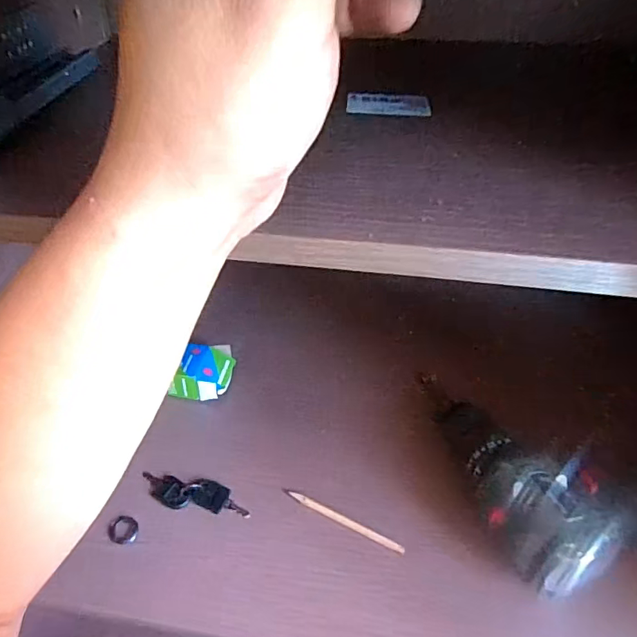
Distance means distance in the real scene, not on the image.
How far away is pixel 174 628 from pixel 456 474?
0.870 feet

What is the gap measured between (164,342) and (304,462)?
277 millimetres

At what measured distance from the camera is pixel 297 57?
0.428 ft

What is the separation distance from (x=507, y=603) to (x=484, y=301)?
24.9 cm

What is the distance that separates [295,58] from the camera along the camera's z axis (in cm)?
13.0

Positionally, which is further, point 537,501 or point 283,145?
point 537,501

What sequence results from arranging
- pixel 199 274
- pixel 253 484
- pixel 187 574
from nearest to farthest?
pixel 199 274 < pixel 187 574 < pixel 253 484

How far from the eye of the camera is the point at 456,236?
254mm

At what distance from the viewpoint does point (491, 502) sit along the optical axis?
386mm

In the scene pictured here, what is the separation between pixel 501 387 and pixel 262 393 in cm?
22.2

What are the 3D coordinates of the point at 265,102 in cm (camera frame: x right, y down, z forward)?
(-1.5, -5.7, 13.3)

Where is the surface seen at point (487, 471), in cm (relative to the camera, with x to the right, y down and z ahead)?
(13.1, 12.3, 40.0)

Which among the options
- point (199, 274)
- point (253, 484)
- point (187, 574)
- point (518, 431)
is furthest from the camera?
point (518, 431)

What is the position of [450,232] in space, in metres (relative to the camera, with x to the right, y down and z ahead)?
(0.063, -0.041, 0.256)

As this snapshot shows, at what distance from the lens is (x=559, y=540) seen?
346 mm

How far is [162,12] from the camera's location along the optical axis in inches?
4.90

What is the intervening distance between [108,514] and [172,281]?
298 mm

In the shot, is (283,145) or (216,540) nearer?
(283,145)

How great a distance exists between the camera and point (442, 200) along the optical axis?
276mm

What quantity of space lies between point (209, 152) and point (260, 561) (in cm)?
33.8

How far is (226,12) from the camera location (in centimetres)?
12.1

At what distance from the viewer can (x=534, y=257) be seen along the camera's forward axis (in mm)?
245
